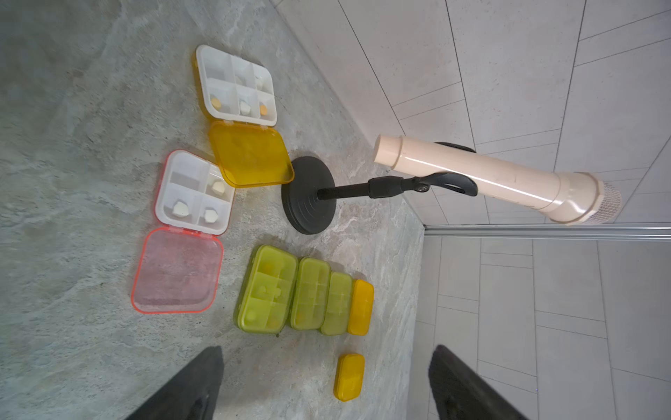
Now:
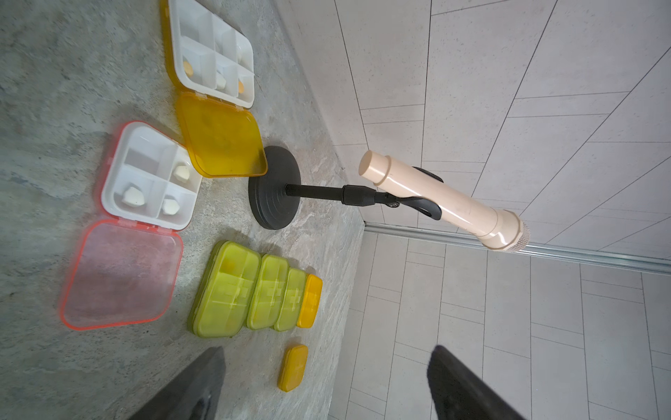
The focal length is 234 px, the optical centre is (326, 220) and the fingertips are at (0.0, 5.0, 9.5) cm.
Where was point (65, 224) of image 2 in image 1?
[134, 232]
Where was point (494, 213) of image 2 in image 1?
[554, 177]
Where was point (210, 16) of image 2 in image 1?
[229, 58]
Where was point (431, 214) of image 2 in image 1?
[464, 190]
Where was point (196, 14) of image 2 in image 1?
[220, 59]
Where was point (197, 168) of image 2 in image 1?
[227, 180]
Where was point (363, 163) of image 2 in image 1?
[374, 148]
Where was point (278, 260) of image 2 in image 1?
[318, 263]
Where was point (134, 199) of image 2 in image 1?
[180, 211]
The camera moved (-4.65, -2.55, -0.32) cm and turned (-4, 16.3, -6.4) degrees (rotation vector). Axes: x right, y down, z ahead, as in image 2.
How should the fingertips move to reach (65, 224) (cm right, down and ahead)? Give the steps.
Match in image 1: (134, 232)
Lens distortion: small
With the camera's turn undone = (134, 232) rotated by (4, -16.3, 6.4) degrees = (-17, 183)
Shift in x = -17 - 65 = -82 px
Pixels from centre = -17 - 326 = -343 px
Depth = (focal length * move right - pixels from centre * move ahead) / shift = (234 * (-4.65) - (-343) * (-0.32)) / (-82) = (-1088.1 - 109.76) / (-82) = -1197.86 / (-82) = 14.6 cm
Right of the camera = (x - centre x) * depth / focal length = (65 - 326) * 14.6 / 234 = -16.3 cm
Down from the camera = (y - centre y) * depth / focal length = (224 - 220) * 14.6 / 234 = 0.2 cm
From the fingertips = (right, down, depth) - fingertips = (-16.3, 0.2, 14.6) - (0.0, 5.0, 9.5) = (-16.3, -4.8, 5.1) cm
If I closed now, would that point be between the fingertips? no
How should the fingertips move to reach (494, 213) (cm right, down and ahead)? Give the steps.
Match in image 1: (554, 177)
Lens distortion: small
With the camera's turn undone = (554, 177) rotated by (4, -16.3, 6.4) degrees = (455, 188)
Shift in x = 455 - 494 = -39 px
Pixels from centre = 455 - 326 = 129 px
Depth = (focal length * move right - pixels from centre * move ahead) / shift = (234 * (-4.65) - 129 * (-0.32)) / (-39) = (-1088.1 - (-41.28)) / (-39) = -1046.82 / (-39) = 26.8 cm
Right of the camera = (x - centre x) * depth / focal length = (494 - 326) * 26.8 / 234 = 19.2 cm
Down from the camera = (y - centre y) * depth / focal length = (213 - 220) * 26.8 / 234 = -0.8 cm
From the fingertips = (right, down, depth) - fingertips = (19.2, -0.8, 26.8) - (0.0, 5.0, 9.5) = (19.2, -5.8, 17.3) cm
If I closed now, would that point be between the fingertips? no
